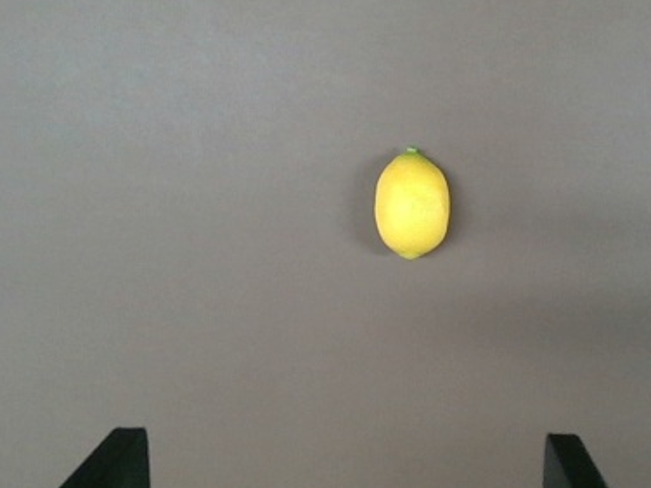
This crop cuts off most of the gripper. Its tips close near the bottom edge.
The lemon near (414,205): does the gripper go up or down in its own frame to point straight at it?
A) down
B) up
B) up
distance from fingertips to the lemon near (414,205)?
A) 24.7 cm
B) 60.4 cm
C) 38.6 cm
C) 38.6 cm
